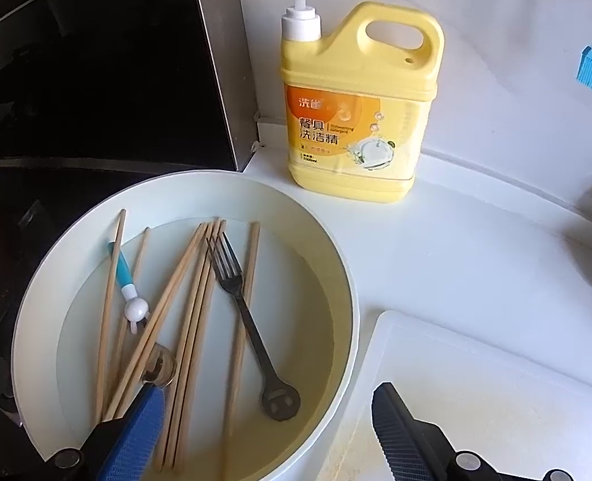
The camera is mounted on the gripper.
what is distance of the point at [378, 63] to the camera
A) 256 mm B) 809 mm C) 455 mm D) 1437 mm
A
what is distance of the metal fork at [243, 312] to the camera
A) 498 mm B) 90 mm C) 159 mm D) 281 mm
D
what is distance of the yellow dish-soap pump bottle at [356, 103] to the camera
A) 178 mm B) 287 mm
B
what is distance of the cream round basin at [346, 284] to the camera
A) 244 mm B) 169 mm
A
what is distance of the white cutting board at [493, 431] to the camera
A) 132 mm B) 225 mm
B
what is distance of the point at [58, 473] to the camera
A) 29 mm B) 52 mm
B
